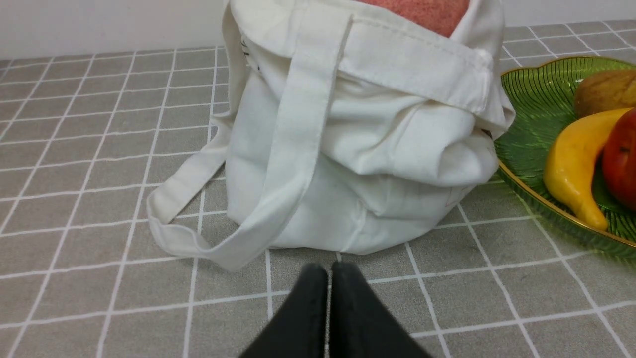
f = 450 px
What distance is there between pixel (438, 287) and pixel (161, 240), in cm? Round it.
19 centimeters
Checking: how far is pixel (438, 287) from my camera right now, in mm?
292 millimeters
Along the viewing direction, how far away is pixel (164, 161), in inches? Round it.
15 inches
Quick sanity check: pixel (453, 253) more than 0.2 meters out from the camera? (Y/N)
Y
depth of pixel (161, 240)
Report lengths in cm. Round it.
32 centimeters
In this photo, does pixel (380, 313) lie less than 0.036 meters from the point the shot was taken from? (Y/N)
N
